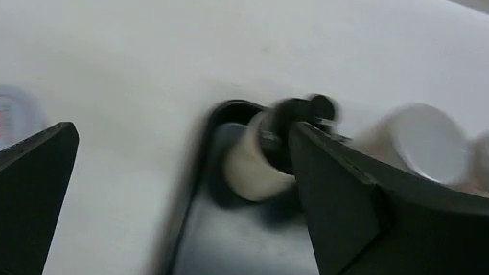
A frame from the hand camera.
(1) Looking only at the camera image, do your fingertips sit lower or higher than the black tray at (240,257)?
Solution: Higher.
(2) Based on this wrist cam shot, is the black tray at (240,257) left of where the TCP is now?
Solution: No.
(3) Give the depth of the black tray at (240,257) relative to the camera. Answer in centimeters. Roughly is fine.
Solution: 34
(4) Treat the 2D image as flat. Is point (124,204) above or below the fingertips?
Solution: Below.
